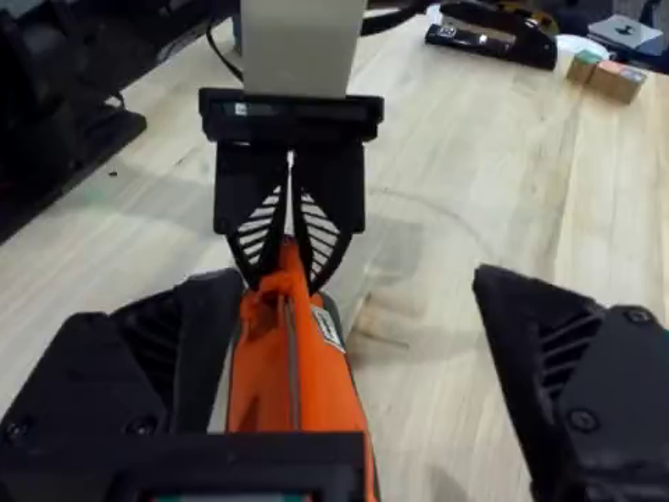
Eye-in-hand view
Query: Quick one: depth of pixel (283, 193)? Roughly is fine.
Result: The depth is 30 centimetres.
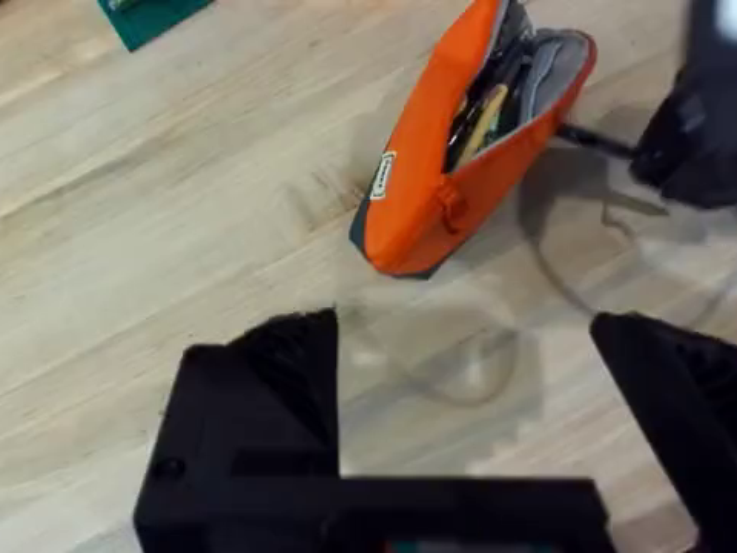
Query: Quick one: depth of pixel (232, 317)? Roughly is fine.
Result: The depth is 46 centimetres.
